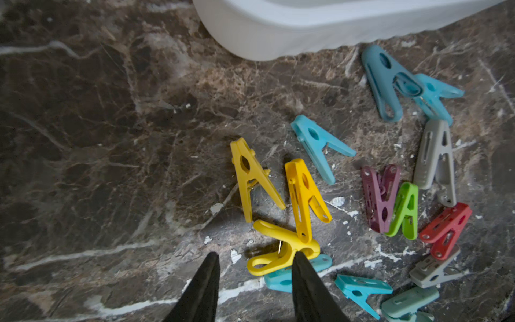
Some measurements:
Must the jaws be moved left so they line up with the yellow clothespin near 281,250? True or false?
false

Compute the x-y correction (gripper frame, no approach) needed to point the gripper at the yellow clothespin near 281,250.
right by 0.8 in and down by 1.4 in

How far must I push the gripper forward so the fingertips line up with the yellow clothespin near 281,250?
about 1.4 in

